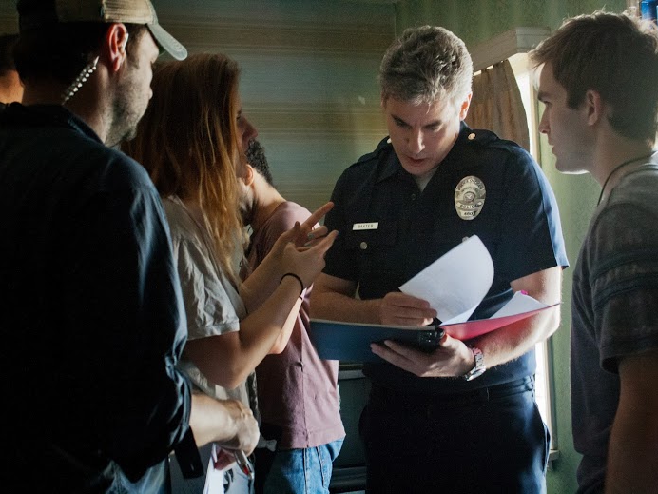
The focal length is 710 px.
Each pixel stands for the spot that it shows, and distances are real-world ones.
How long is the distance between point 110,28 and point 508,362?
1114mm

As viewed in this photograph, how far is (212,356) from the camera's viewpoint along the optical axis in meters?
1.29

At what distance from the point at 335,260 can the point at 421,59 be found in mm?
558

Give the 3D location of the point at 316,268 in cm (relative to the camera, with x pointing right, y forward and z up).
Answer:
(-3, 154, -5)

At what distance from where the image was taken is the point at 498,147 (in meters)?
1.77

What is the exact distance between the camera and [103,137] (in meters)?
1.08

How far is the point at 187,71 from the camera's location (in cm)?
148

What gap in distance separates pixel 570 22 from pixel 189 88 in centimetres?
75

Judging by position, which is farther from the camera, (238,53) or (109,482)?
(238,53)

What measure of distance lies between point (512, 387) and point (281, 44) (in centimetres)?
366

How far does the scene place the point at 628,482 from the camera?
3.24 ft

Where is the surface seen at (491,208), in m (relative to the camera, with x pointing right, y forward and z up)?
(0.39, 1.71, 0.09)

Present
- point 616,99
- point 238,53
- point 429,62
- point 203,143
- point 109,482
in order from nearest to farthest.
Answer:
point 109,482 < point 616,99 < point 203,143 < point 429,62 < point 238,53

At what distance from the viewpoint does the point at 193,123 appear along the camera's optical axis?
1454 millimetres

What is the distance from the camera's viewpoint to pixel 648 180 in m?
1.06

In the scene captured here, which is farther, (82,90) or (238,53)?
(238,53)

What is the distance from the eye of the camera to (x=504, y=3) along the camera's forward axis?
3761 mm

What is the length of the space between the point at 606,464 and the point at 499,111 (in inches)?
105

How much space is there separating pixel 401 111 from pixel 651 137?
76 centimetres

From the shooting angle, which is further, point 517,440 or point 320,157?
point 320,157

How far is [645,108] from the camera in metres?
1.15

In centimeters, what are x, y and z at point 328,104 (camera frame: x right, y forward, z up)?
(0, 488, 97)

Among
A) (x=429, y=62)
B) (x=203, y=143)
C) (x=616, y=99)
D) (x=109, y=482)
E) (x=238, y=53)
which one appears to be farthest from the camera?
(x=238, y=53)
